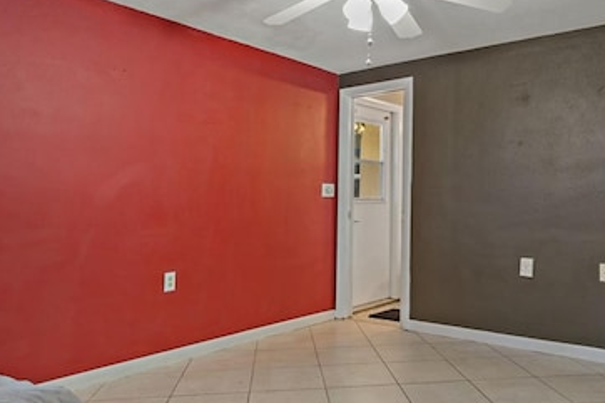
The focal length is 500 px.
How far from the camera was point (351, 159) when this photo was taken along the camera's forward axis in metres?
4.29

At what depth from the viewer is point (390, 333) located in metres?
3.75

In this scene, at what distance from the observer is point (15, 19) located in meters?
2.63

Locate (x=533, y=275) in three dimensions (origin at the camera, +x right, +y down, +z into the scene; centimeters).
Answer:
(159, 50, 321)

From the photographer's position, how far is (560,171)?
313 cm

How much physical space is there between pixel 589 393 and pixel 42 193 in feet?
9.72

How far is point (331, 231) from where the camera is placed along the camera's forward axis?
4.27 metres

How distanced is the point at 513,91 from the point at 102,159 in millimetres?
2648

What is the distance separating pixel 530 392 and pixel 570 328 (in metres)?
0.83

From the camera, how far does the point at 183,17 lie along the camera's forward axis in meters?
3.17

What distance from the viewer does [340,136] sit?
14.1ft

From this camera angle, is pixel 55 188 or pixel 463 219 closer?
pixel 55 188

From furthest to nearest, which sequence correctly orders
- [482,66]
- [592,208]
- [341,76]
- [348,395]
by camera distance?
[341,76] → [482,66] → [592,208] → [348,395]

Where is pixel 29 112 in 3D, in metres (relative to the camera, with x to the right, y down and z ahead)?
(-1.31, -0.42, 2.66)

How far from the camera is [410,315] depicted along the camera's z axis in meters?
3.85

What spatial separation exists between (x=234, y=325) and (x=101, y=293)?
3.18 feet

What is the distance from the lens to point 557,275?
122 inches

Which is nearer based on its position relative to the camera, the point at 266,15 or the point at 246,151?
the point at 266,15

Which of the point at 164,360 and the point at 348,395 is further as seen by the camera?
the point at 164,360

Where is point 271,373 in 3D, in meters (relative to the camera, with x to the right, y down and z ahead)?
(-0.16, 1.00, 2.90)

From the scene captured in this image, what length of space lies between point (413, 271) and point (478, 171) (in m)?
0.93

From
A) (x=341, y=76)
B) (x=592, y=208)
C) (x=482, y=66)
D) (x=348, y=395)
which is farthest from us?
(x=341, y=76)

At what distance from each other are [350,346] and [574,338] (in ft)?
4.89
